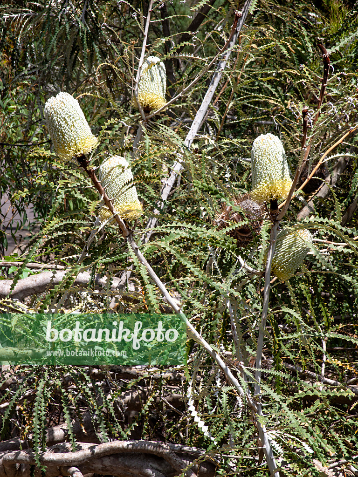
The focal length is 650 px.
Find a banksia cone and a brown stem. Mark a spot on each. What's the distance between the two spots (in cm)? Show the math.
Banksia cone: at (269, 169), depth ≈ 109.0 cm
Brown stem: at (314, 121), depth ≈ 109.7 cm
Offset in the image plane ≈ 11.4 cm
Depth offset = 109.7 - 109.0 = 0.7 cm
Distance = √(offset in the image plane² + depth offset²) = √(11.4² + 0.7²) = 11.4 cm
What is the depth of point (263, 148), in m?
1.097
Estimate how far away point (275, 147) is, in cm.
109.6
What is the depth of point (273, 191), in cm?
109.6
